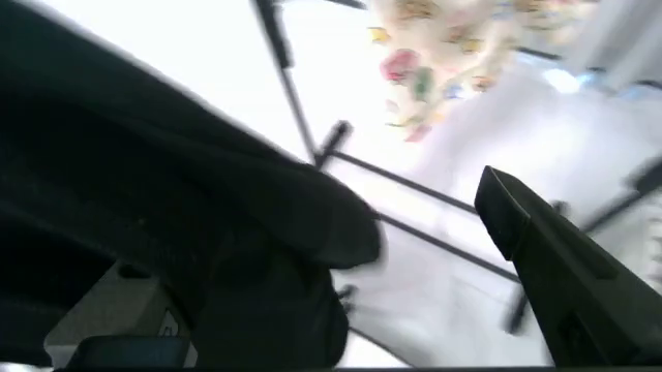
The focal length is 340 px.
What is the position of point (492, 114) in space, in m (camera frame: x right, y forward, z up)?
(0.561, 1.135, 0.244)

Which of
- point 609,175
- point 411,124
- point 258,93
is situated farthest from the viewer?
point 258,93

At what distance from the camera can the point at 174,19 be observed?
5.433 ft

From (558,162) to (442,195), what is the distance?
0.37 meters

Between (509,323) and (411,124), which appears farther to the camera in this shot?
(509,323)

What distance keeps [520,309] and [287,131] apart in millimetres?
910

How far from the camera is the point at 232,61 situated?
1.45 meters

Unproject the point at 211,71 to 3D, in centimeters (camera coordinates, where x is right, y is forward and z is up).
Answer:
(-50.8, 144.3, 49.4)

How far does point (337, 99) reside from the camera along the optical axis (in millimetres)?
1274

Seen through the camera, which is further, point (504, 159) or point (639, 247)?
point (504, 159)

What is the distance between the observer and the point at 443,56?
45.2 centimetres

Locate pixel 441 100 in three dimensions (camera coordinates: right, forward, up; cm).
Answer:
(17.2, 51.1, 13.0)

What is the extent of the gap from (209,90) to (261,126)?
326 millimetres

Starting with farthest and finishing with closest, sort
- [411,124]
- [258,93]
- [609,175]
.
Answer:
1. [258,93]
2. [609,175]
3. [411,124]

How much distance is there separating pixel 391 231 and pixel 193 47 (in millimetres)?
1248

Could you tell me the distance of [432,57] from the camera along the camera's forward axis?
1.463 ft

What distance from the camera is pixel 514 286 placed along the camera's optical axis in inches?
34.62

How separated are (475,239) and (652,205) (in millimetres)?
450

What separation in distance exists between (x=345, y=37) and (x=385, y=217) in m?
0.83

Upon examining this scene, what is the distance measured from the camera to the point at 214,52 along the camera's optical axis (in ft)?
4.91

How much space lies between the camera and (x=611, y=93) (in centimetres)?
108.7

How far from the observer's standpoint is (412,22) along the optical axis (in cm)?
38.7

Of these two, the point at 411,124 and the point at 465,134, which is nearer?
the point at 411,124
